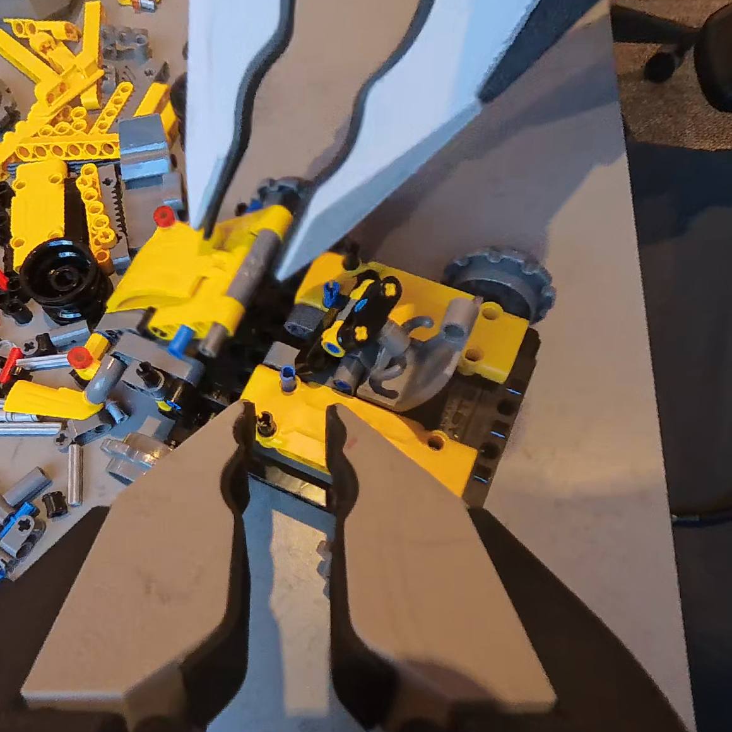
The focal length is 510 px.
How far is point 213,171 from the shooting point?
13.3 cm

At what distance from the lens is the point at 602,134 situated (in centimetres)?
27.2

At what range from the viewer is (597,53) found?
29.6cm

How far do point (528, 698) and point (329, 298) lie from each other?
126 mm

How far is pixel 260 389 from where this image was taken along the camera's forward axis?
156 millimetres

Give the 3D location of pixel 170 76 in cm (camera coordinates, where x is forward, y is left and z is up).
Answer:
(27.7, 10.3, 14.3)

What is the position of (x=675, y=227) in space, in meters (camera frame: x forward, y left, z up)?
(0.365, -0.184, 0.078)

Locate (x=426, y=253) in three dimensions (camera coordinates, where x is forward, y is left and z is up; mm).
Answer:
(236, -22, 45)

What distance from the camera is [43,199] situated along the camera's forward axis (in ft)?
0.743

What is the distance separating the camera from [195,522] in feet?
0.275

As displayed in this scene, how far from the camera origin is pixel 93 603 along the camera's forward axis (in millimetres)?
65

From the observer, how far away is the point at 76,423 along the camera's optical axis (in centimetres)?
17.9

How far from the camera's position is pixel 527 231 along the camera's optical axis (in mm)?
244
